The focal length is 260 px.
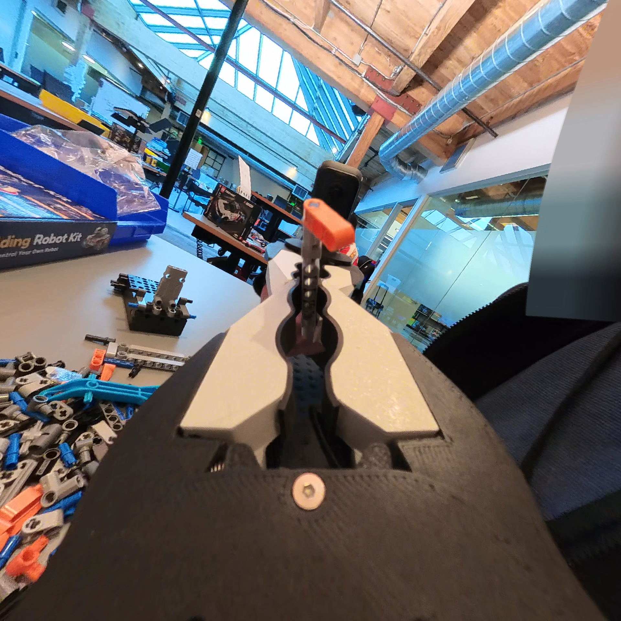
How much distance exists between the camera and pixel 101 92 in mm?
4336

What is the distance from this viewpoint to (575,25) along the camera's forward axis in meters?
1.424

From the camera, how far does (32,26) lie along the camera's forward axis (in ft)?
14.755

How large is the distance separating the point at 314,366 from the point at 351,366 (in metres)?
0.341

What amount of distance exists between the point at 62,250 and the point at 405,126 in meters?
4.021

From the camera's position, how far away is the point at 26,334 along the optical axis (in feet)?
0.726

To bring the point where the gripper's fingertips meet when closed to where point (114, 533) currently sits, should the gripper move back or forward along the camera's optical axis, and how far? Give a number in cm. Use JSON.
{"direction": "back", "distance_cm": 10.8}

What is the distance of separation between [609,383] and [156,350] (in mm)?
388

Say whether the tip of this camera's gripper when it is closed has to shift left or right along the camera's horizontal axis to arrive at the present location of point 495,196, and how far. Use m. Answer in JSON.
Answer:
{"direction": "right", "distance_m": 2.589}

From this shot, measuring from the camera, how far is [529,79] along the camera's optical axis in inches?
102.60

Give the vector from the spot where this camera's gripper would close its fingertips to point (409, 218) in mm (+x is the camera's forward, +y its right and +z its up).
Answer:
(4093, 1620, 1478)

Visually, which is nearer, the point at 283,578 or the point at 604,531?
the point at 283,578

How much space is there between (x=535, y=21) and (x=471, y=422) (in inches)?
102.54

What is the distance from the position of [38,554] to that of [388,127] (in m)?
4.982

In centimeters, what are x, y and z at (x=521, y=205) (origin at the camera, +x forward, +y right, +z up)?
(323.8, 261.9, 130.8)

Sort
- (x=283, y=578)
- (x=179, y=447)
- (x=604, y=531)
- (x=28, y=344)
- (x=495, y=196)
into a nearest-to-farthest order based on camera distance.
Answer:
1. (x=283, y=578)
2. (x=179, y=447)
3. (x=604, y=531)
4. (x=28, y=344)
5. (x=495, y=196)

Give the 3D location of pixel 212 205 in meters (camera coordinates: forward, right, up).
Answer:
(1.866, -0.698, 0.749)

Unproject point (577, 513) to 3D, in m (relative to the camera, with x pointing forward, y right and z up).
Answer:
(0.152, 0.156, -0.118)

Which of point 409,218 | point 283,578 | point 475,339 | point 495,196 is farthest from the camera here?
point 409,218

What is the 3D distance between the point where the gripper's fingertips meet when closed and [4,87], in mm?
2676

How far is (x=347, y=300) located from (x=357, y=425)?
5.8 cm

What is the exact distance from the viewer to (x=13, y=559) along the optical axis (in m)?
0.113

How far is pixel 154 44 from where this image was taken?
15.979 feet

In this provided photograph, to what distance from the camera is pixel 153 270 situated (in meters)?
0.476

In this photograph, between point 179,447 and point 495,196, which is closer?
point 179,447

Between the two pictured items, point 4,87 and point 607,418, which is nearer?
point 607,418

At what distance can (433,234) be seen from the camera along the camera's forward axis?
166.59 inches
